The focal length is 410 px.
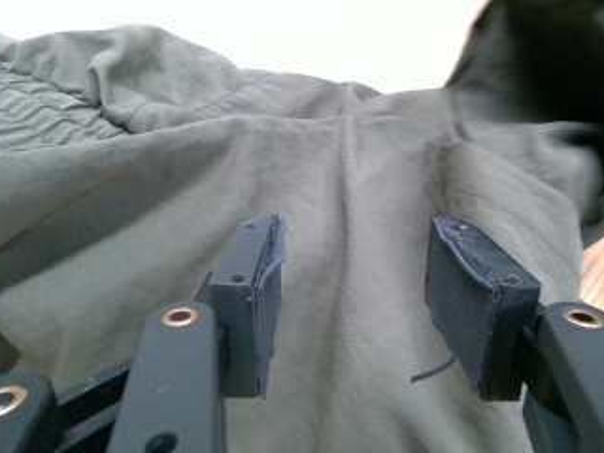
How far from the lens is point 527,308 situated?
69 millimetres

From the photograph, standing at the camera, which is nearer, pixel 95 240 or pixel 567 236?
pixel 95 240

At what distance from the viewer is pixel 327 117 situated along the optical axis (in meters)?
0.215

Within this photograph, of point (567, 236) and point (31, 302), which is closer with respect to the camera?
point (31, 302)

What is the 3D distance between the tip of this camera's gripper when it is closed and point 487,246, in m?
0.039

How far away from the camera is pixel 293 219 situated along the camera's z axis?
0.170 m

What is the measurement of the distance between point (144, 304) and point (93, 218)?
0.031 m

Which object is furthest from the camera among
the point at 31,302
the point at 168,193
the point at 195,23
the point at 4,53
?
the point at 195,23

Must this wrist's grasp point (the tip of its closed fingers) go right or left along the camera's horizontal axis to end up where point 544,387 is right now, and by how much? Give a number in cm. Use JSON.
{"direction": "right", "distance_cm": 2.5}

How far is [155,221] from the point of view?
137 millimetres

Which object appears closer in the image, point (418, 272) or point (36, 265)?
point (36, 265)

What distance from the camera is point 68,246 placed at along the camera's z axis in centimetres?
12.1

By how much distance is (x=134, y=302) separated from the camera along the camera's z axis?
4.60 inches

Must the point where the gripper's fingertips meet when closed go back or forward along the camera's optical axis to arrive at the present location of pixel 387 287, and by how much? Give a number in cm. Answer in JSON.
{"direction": "forward", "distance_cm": 4.3}

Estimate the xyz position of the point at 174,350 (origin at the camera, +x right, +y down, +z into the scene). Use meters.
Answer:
(-0.019, 0.018, 0.061)

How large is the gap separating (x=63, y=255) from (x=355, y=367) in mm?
92

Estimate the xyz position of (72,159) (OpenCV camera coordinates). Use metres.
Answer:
(-0.062, -0.018, 0.113)

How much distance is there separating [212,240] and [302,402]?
0.198 feet

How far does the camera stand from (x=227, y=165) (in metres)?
0.164

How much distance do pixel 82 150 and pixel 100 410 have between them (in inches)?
3.00

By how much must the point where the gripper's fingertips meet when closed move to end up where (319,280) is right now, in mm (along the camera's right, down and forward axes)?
(-7, 13, 44)

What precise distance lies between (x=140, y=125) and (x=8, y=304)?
87 mm

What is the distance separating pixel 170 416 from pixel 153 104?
0.513ft

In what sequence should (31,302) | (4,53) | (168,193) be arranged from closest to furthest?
1. (31,302)
2. (168,193)
3. (4,53)

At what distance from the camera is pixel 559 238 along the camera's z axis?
15.0 cm

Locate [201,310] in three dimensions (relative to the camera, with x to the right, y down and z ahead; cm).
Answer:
(-1.7, 1.4, 7.0)

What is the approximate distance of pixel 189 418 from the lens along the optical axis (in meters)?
0.049
